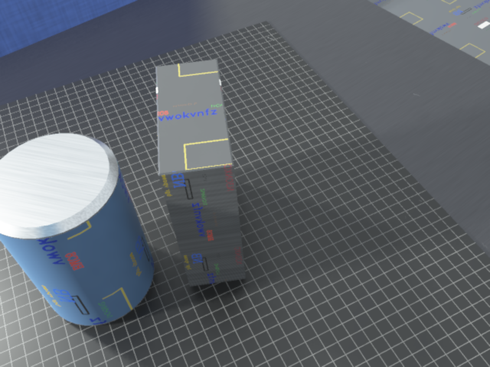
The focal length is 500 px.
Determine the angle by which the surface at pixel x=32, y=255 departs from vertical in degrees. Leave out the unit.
0
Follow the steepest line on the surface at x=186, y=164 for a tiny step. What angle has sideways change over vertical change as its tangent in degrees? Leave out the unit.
90
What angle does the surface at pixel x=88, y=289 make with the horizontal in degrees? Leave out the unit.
90
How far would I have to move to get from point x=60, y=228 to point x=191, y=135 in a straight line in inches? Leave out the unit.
3.2
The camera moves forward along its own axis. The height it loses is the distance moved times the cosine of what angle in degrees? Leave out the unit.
40
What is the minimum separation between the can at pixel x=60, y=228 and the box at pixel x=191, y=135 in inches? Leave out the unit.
0.9
